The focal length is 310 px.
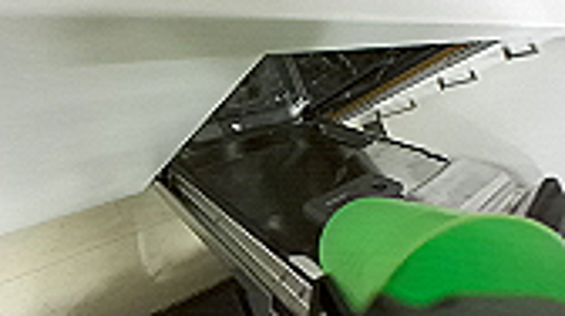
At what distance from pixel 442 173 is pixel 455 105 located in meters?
0.65

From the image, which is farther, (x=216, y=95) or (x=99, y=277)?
(x=99, y=277)

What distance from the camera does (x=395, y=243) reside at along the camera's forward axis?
154 mm

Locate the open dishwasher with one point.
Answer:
(277, 193)

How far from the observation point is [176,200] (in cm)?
63.7

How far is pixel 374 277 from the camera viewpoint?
14.1cm

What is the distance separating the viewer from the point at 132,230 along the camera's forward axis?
2.897 ft

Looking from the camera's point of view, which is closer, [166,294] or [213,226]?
[213,226]

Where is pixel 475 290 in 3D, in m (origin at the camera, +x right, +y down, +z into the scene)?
(0.118, 0.081, 0.185)

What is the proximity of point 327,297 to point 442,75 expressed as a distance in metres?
0.84

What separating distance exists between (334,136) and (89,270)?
0.78 meters

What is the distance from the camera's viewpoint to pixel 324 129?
3.193 ft

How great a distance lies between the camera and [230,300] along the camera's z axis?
75.3cm

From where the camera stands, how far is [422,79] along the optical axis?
29.74 inches

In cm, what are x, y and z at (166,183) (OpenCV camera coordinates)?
(-26.6, 5.8, 69.9)

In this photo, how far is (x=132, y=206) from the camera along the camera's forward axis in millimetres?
898

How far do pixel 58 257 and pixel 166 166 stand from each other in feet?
1.32

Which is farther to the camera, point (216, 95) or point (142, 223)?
point (142, 223)
